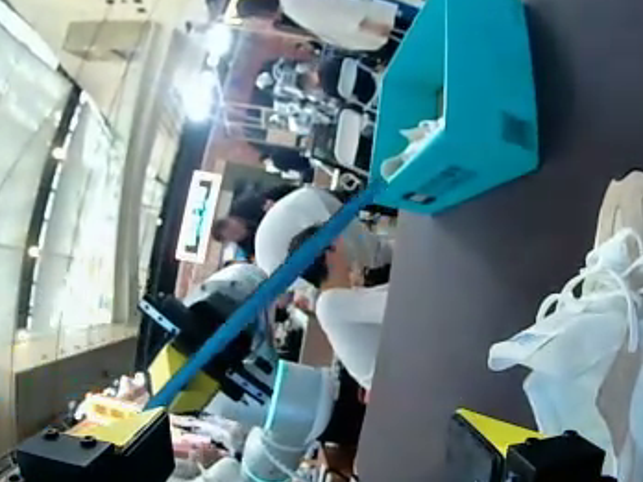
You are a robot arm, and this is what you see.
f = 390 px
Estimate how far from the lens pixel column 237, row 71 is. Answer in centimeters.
About 590.9cm
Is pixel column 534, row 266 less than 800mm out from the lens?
Yep
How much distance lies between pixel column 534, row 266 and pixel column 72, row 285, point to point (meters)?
About 6.666m
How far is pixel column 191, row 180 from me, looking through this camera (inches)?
About 255.2in
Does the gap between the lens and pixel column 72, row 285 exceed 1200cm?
Nope
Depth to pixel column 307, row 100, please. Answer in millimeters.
About 4424mm
